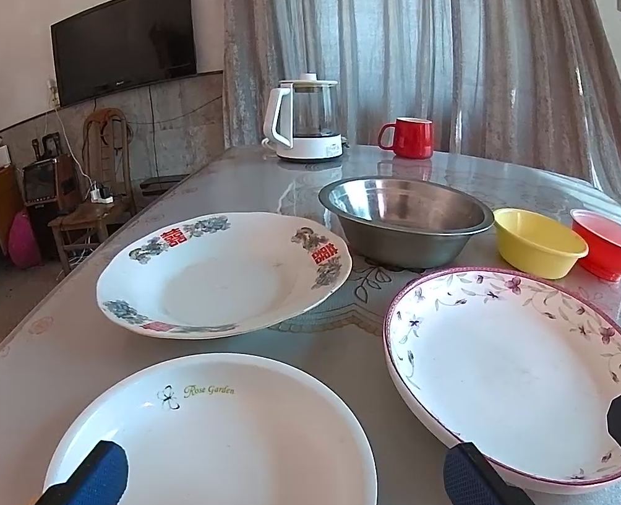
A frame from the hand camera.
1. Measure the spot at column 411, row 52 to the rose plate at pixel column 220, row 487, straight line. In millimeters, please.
~1991 mm
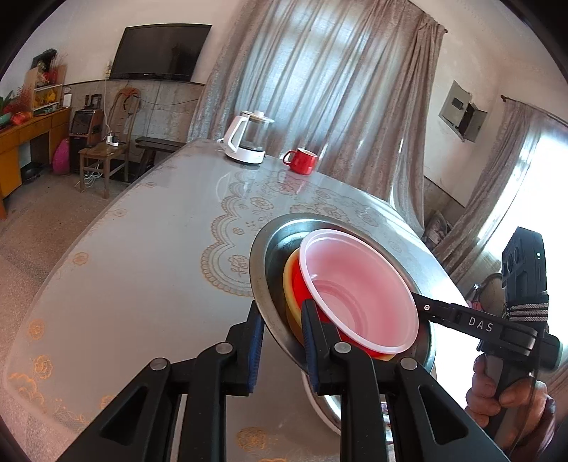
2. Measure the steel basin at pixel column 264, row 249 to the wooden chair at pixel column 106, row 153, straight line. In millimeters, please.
~2030 mm
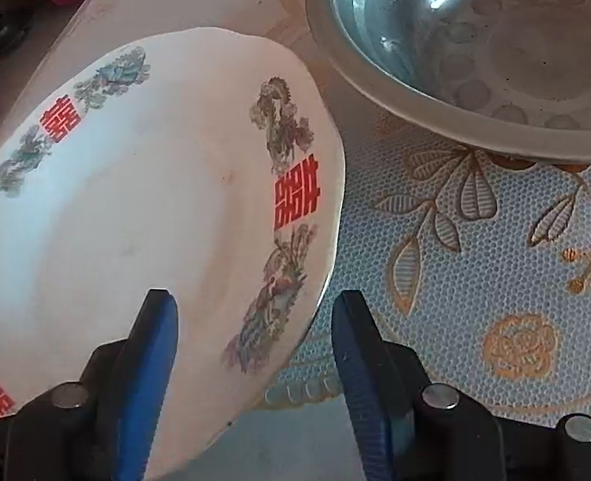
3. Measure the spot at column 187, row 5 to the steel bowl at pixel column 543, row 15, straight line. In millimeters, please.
~218 mm
